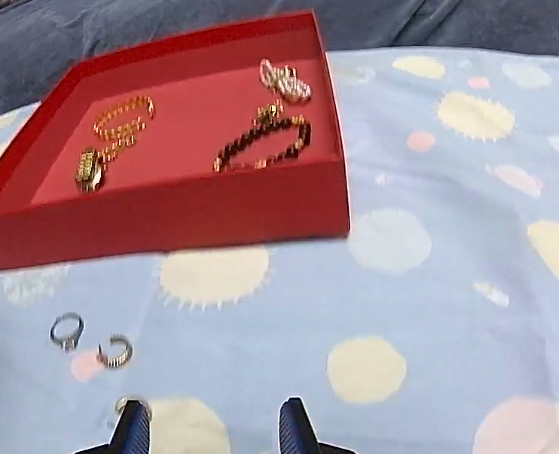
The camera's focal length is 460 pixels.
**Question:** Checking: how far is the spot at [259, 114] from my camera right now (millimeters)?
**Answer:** 348 millimeters.

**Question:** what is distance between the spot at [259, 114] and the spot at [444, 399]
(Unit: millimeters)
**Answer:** 247 millimeters.

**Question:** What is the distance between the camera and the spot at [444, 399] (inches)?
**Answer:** 6.9 inches.

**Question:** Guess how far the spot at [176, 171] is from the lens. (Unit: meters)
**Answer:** 0.319 meters.

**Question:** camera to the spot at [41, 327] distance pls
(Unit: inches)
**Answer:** 9.1 inches.

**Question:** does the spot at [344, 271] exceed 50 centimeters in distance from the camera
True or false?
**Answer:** False.

